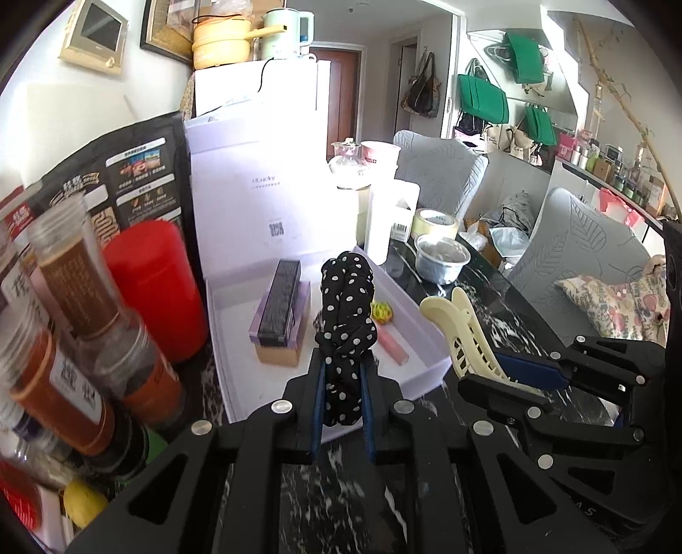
[request] Which one is closer to the lens, the spot at (336,314) or the yellow-green trinket @ (381,311), in this image?
[reply] spot at (336,314)
[request] Is it the spot at (507,475) or the box lid @ (272,195) that's closer to the camera?
[reply] spot at (507,475)
[request] Please give distance of the yellow-green trinket @ (381,311) from the box lid @ (272,195). Answer in cm.
[reply] 22
[request] Along the viewing direction, how far away is the white carton @ (390,222)? Answer in cm.
[reply] 41
[request] If you measured from the camera, how much farther would the pink stick @ (395,344) be than the red canister @ (157,285)? Answer in cm.
[reply] 9
[request] Under 10 cm from the camera, the open white box @ (426,370)? (yes/no)
[reply] No
[request] As seen in the photo, which lies farther from the camera: the spot at (274,327) or the spot at (511,222)?
[reply] spot at (511,222)
